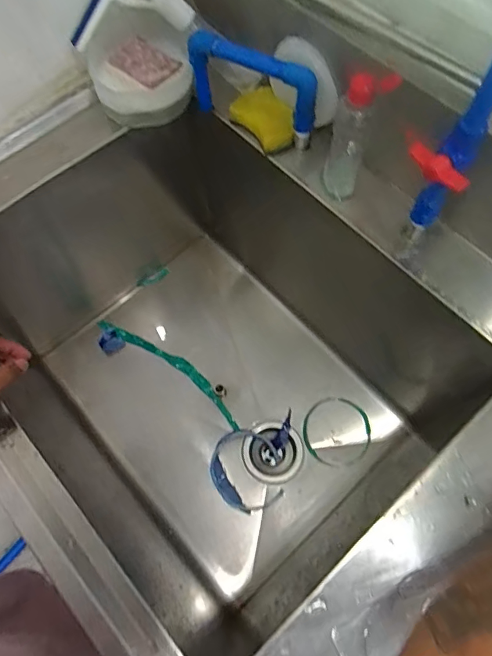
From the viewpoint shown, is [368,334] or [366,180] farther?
[368,334]

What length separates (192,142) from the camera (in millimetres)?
859

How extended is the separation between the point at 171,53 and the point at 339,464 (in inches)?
28.75

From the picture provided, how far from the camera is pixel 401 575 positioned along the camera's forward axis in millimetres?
448

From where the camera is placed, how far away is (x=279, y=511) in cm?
82.5

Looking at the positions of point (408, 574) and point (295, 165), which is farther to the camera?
point (295, 165)

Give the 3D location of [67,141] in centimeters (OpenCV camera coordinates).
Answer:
(-25.9, -27.0, 66.6)

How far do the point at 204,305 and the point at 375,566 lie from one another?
2.237 ft

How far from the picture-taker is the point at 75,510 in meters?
0.461

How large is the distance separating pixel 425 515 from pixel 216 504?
1.502 ft

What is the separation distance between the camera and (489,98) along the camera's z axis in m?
0.394

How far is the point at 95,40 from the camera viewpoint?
63.9cm

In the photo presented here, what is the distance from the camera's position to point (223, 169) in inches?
36.91

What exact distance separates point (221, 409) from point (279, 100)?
21.61 inches

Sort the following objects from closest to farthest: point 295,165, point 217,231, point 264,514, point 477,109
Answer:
point 477,109, point 295,165, point 264,514, point 217,231

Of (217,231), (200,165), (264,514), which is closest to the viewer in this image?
(264,514)

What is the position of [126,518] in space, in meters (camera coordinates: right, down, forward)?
(-0.152, 0.242, 0.584)

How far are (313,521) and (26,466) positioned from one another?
1.685 ft

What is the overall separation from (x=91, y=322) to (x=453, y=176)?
2.457 feet

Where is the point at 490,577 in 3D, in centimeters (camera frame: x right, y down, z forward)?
(18.7, 19.1, 35.1)

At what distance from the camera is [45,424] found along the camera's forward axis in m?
0.607

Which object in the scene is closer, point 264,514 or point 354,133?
point 354,133

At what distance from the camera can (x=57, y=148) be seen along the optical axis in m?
0.657
